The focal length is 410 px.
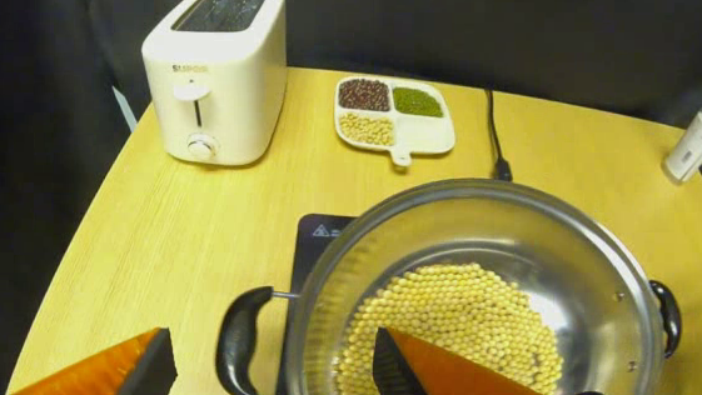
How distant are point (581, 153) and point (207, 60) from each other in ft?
1.768

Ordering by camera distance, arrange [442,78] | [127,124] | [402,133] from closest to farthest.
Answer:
[402,133]
[442,78]
[127,124]

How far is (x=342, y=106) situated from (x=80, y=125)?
0.487 m

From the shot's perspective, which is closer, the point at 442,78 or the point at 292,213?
the point at 292,213

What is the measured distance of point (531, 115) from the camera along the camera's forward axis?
1.915ft

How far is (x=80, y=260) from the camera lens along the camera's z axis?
0.327 metres

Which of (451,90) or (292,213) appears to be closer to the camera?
(292,213)

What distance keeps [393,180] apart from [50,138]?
56.4 centimetres

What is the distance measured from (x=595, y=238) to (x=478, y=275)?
101mm

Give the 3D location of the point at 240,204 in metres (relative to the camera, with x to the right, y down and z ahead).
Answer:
(-0.115, 0.009, 0.408)

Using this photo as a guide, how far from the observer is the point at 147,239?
1.180 ft

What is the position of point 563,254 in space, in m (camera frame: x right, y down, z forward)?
(0.173, 0.053, 0.288)

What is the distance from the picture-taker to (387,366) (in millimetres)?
134

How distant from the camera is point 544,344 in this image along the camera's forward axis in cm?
27.1

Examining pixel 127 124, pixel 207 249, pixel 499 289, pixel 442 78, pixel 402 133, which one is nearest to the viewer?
pixel 499 289

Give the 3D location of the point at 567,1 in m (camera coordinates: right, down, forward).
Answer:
(0.330, -0.302, 0.450)

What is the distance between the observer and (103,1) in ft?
1.499

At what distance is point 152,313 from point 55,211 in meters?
0.456

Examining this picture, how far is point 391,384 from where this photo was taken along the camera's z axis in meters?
0.125

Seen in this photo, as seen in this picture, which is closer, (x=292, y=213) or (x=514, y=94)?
(x=292, y=213)

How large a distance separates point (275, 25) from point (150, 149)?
22.8cm

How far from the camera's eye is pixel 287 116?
0.510 metres

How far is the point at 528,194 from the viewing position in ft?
0.920
